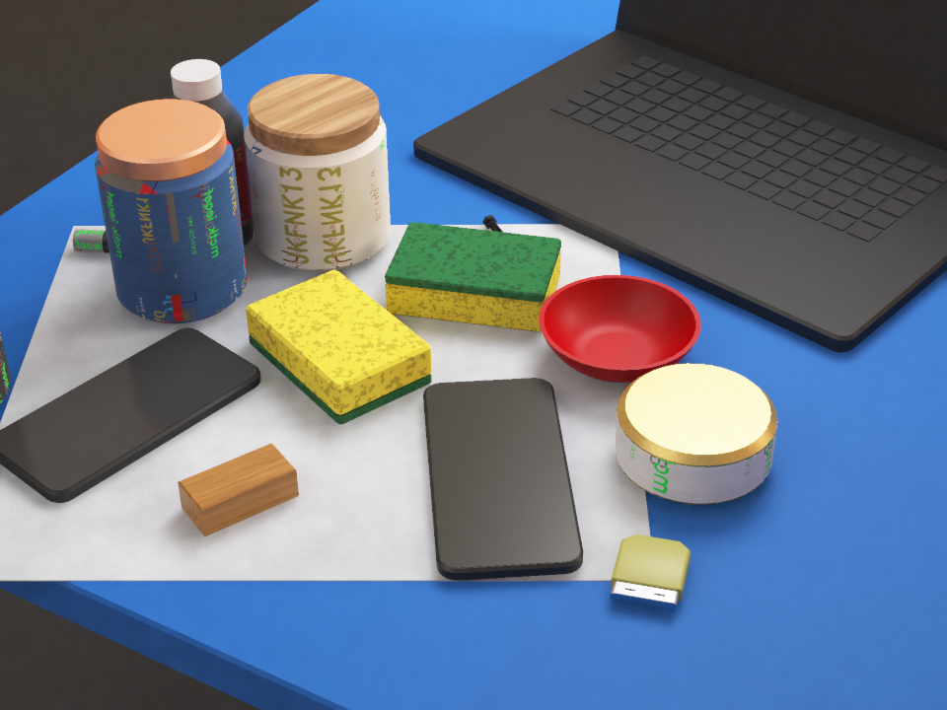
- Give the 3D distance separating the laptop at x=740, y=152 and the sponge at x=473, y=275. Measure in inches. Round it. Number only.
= 10
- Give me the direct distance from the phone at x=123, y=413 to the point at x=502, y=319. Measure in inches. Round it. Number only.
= 9
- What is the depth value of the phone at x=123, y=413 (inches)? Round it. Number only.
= 36
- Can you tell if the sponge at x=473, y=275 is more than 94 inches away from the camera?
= no
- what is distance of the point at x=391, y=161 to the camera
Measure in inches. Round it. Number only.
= 45
